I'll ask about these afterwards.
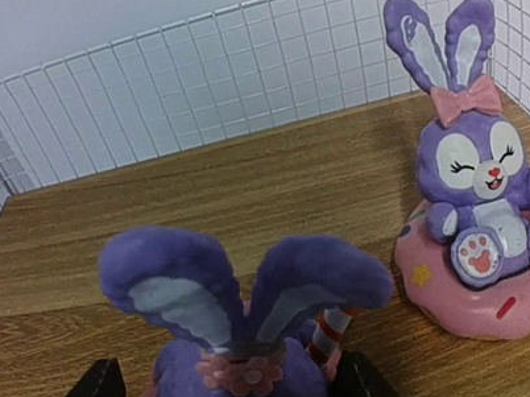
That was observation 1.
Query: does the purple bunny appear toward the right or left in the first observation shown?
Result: right
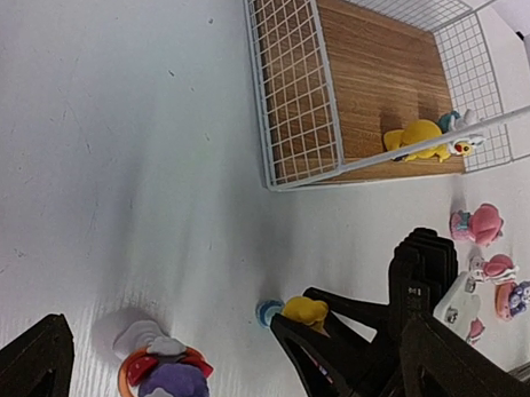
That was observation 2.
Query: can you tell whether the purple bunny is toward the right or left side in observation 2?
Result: left
